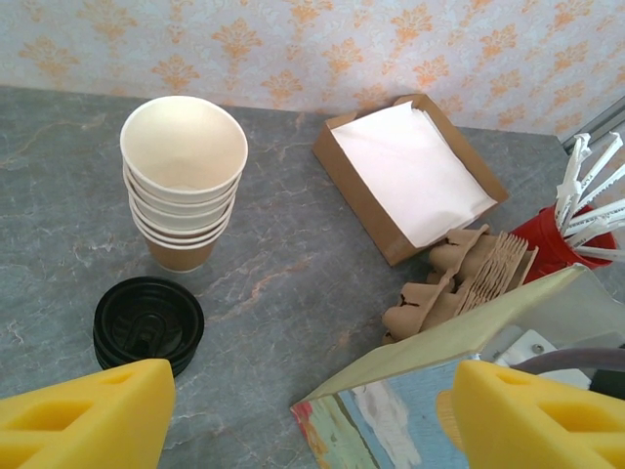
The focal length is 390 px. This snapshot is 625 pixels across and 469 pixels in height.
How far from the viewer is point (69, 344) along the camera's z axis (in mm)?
354

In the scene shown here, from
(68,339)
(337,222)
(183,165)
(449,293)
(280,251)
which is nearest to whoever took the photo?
(183,165)

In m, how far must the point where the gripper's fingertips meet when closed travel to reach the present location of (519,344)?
0.17

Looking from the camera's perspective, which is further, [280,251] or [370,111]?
[370,111]

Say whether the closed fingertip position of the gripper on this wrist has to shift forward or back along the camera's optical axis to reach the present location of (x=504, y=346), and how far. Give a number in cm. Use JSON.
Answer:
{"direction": "forward", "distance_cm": 11.3}

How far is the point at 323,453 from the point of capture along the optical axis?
0.35 metres

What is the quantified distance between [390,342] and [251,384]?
0.16 m

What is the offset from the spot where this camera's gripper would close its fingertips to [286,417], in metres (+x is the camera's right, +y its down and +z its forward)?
(-0.022, 0.147, 0.288)

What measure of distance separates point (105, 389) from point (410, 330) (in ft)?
1.14

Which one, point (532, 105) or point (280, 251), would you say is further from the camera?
point (532, 105)

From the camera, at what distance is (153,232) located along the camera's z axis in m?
0.32

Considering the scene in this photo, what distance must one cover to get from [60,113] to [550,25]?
655 millimetres

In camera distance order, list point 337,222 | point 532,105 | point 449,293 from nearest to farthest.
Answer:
point 449,293
point 337,222
point 532,105

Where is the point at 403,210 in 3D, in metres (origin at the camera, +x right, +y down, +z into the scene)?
(0.126, -0.033, 0.504)

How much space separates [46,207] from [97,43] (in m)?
0.20

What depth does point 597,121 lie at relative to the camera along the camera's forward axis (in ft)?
2.41

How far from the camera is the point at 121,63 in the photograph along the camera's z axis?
468 mm

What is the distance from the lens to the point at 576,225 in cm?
50.2

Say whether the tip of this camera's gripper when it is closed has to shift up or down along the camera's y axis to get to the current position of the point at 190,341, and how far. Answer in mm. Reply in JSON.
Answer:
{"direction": "down", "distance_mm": 57}

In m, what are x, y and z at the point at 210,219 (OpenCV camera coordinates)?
(-0.079, -0.013, 0.311)

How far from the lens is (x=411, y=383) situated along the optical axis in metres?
0.21

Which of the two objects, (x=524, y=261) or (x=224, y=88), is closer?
(x=524, y=261)

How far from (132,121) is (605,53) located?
0.70 meters

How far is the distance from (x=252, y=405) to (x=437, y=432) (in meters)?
0.22

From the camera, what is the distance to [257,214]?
1.569 feet

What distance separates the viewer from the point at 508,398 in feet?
0.23

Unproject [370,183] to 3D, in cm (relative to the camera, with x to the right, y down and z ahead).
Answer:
(8.3, -6.9, 50.7)
